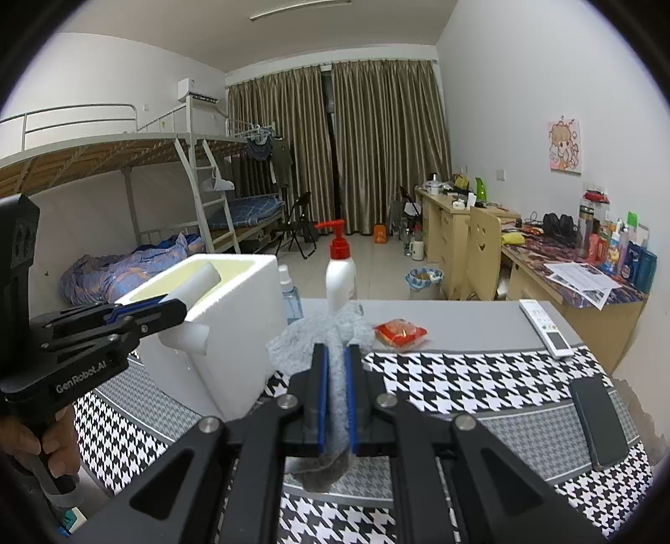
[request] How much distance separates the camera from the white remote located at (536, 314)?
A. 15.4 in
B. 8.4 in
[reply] A
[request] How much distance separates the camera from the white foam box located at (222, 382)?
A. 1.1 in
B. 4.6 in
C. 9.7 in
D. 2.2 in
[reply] C
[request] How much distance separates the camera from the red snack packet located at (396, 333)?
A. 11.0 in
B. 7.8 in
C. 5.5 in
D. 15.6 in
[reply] D
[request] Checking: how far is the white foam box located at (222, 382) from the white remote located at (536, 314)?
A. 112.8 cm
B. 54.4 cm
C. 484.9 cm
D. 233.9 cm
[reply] B
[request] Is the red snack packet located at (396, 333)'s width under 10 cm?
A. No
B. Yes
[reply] B
